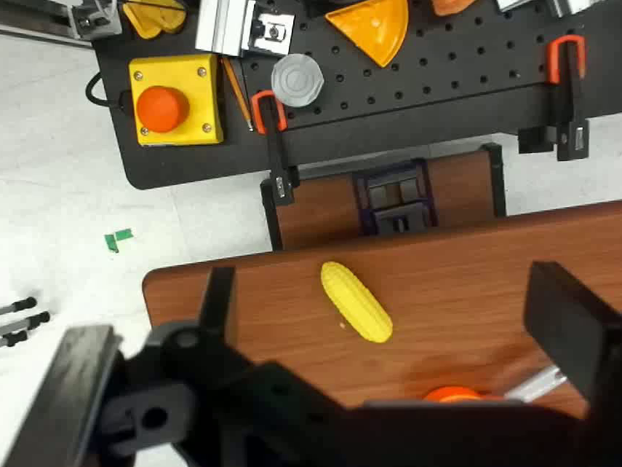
(1) is the camera less than 700 mm away from the spot at pixel (519, 315)
Solution: Yes.
(2) Could you tell me how far apart the cob at pixel (356, 301) and the spot at pixel (562, 325) really are? [mm] Leave out the unit.
Solution: 347
(3) Find the black bench. Give the pixel, then the depth in mm.
Solution: (404, 102), 519 mm
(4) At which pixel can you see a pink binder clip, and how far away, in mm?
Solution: No pink binder clip in view.
